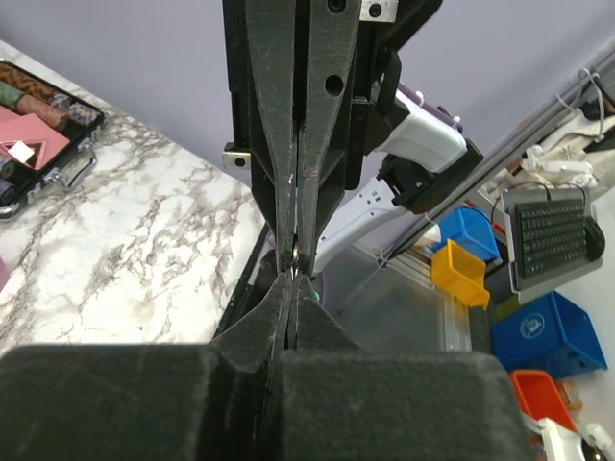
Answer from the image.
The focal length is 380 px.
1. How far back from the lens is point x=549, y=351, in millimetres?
It's 1974mm away.
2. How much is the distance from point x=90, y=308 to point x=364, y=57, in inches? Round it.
22in
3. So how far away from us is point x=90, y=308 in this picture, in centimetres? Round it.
56cm or so.
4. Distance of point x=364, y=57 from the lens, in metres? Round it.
Roughly 0.19m.
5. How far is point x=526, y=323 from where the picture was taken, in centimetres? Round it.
Estimated at 223cm.
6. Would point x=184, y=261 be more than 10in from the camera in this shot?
yes
